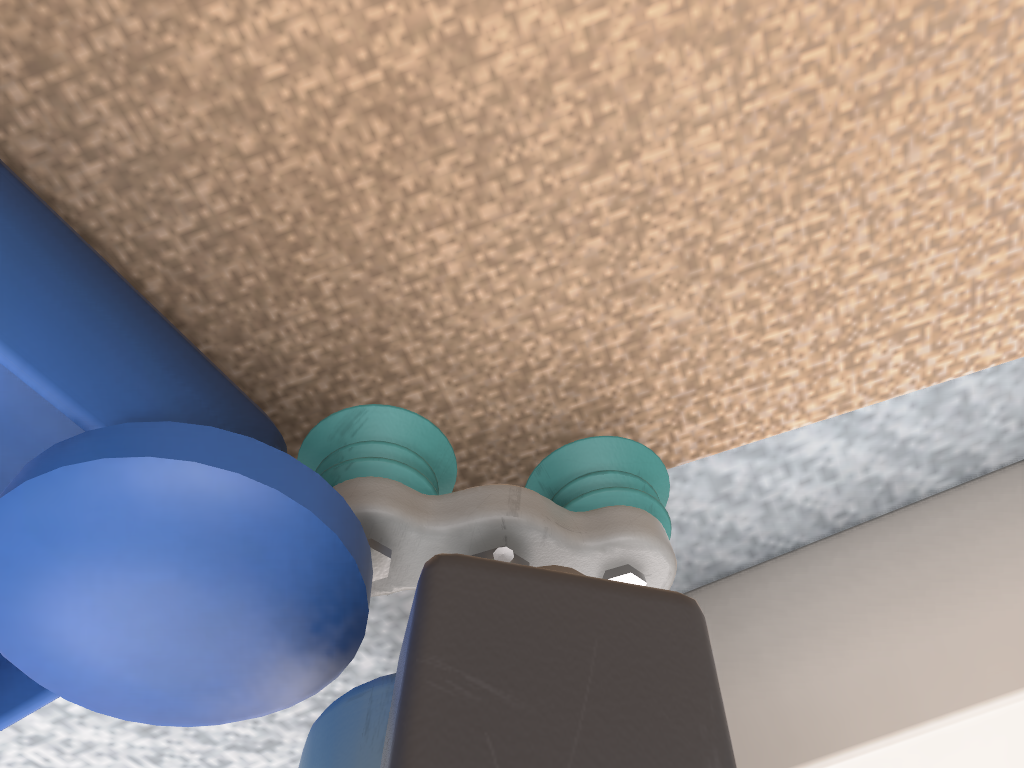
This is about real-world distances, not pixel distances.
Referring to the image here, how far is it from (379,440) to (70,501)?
5.8 centimetres

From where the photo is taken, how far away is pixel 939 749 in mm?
163

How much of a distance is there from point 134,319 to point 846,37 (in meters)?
0.122

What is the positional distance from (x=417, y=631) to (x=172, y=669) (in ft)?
0.188

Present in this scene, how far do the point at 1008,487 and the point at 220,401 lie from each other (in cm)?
20.2

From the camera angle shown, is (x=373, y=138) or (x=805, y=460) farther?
(x=805, y=460)

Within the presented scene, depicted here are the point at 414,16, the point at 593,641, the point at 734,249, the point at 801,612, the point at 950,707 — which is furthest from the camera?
the point at 801,612

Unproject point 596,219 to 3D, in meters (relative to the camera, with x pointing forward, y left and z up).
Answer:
(0.124, -0.015, 0.029)

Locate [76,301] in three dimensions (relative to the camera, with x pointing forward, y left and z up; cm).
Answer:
(10.5, 6.5, 1.2)

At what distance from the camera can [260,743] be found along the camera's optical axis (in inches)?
9.31

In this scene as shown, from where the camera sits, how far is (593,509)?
138mm

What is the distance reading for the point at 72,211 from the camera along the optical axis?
0.379ft

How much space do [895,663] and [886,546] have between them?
0.116ft

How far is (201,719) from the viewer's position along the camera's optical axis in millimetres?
113

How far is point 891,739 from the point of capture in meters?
0.161

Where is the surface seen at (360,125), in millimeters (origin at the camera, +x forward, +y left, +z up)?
(113, 24, 41)

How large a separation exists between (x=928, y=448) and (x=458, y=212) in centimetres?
15.2

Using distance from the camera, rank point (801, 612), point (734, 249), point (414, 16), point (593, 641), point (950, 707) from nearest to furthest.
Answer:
point (593, 641), point (414, 16), point (734, 249), point (950, 707), point (801, 612)

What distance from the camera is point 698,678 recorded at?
0.070 m

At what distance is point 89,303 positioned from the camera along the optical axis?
10.7 centimetres

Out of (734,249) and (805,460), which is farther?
(805,460)

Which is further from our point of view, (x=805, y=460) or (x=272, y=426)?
(x=805, y=460)

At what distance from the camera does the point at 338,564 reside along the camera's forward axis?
0.101 m
